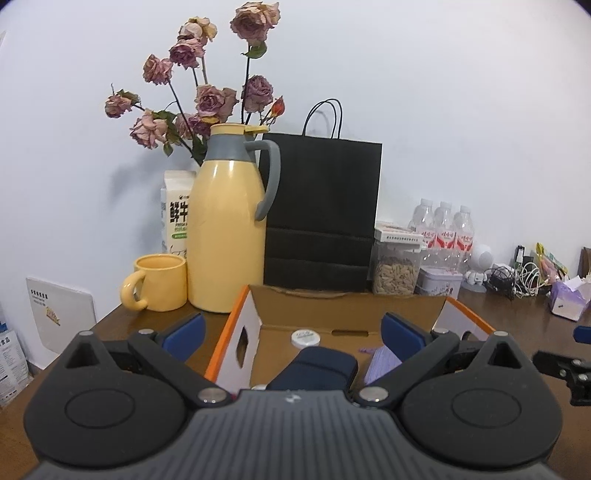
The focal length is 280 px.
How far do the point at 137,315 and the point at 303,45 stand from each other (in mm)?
717

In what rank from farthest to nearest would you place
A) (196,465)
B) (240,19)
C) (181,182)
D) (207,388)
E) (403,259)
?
1. (403,259)
2. (181,182)
3. (240,19)
4. (207,388)
5. (196,465)

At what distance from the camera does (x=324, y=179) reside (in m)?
0.548

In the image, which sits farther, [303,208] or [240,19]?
[303,208]

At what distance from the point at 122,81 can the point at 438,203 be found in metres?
0.972

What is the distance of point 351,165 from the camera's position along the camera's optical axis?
0.536m

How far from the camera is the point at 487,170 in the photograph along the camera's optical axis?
0.634 metres

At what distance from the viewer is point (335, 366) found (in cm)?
27.6

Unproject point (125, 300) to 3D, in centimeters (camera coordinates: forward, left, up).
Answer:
(35.7, 25.5, -8.0)

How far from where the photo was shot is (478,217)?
666 millimetres

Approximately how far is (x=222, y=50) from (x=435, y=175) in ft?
2.155

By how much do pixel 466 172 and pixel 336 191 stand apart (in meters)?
0.415

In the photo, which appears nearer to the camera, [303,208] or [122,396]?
[122,396]

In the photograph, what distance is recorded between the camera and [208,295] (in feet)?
1.425

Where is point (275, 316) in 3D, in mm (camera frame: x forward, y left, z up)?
(402, 27, -103)

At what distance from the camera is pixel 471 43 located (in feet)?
1.768

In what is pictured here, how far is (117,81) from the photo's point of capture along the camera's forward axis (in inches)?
23.10

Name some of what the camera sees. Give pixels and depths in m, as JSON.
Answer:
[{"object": "small round white lid", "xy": [305, 336], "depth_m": 0.376}, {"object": "grey handle", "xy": [274, 175], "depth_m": 0.403}, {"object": "yellow mug", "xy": [159, 283], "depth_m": 0.406}, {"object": "black paper bag", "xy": [321, 211], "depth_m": 0.559}, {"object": "folded dark navy cloth", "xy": [314, 367], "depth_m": 0.264}]
